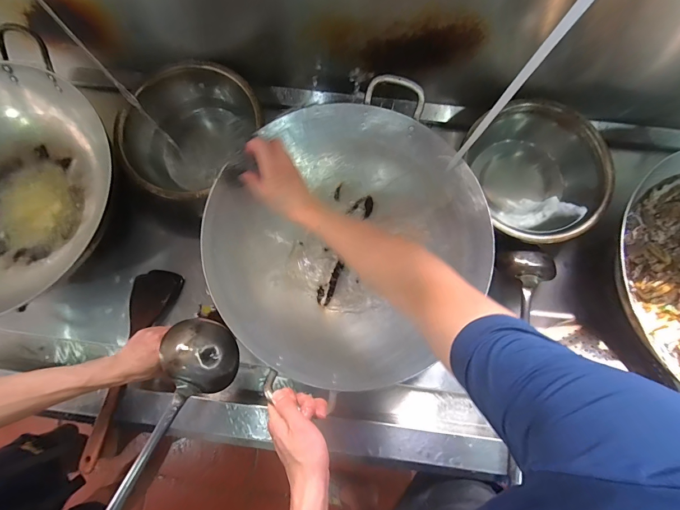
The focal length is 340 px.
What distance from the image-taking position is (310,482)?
0.409 m

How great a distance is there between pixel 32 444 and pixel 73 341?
0.282m

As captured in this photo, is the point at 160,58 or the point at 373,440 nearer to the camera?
the point at 373,440

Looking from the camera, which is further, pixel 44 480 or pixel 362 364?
pixel 44 480

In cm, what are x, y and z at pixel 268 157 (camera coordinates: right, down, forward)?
(-11.7, -15.9, 56.1)

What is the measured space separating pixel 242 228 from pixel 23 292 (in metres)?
0.424

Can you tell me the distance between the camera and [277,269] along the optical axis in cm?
66.7

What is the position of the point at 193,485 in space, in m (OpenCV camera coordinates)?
(-0.583, 0.912, 1.361)

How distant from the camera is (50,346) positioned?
2.408 ft

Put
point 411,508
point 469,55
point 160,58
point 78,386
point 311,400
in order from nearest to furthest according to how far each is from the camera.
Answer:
point 311,400, point 78,386, point 469,55, point 411,508, point 160,58

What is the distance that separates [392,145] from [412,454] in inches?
23.00

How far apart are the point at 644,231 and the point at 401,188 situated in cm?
45.9

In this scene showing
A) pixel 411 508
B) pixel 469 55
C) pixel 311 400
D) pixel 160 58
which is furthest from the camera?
pixel 160 58

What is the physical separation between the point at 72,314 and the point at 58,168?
12.44 inches

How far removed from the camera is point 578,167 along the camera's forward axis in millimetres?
700

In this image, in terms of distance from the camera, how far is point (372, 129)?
26.64 inches

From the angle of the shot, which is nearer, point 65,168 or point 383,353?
point 383,353

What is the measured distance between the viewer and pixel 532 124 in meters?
0.713

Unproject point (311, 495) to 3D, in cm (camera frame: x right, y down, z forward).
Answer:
(-3.3, 28.3, 40.4)

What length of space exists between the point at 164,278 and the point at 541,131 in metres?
0.852

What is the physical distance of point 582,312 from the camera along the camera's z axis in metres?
0.718

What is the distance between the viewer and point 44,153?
0.746 meters

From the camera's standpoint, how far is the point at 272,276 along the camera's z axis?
65.5 cm
